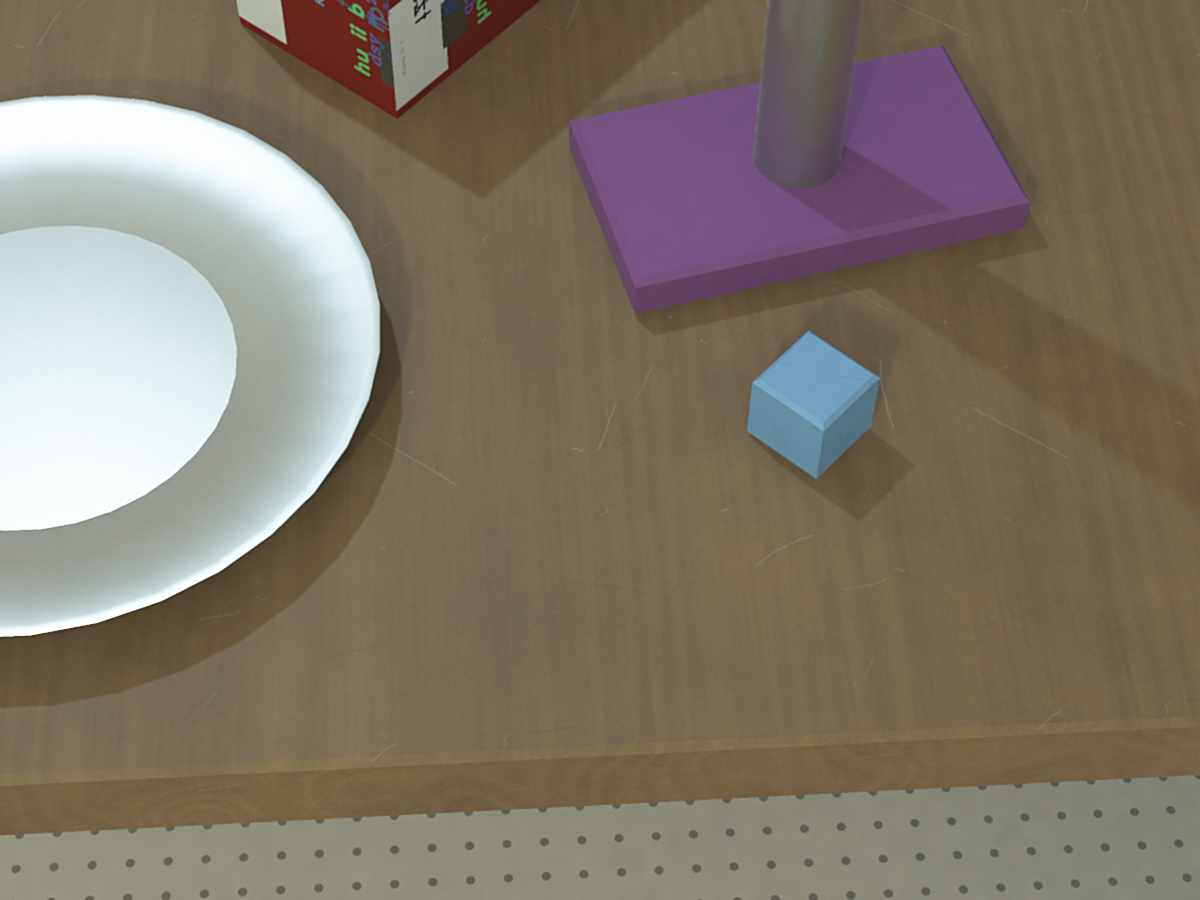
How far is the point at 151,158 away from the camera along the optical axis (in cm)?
64.3

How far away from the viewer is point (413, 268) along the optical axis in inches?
25.03

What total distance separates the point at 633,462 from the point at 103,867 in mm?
701

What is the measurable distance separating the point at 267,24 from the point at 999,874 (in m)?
0.709

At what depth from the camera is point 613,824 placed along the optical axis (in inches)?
47.93

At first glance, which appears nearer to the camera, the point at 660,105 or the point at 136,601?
the point at 136,601

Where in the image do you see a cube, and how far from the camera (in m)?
[812,404], 0.577 m

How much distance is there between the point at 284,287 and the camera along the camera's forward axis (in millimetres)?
617

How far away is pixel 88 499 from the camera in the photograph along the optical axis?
581 mm

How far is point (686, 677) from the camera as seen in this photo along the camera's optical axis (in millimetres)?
556

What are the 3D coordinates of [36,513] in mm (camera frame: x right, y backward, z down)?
(-148, -578, 17)

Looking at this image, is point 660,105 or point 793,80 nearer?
point 793,80

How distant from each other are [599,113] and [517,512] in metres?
0.150

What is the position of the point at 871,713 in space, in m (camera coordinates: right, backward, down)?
(0.068, -0.550, 0.066)

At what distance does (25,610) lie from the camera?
1.796ft

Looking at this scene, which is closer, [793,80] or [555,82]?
[793,80]

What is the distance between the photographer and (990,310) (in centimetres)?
62.9

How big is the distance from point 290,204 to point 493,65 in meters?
0.093
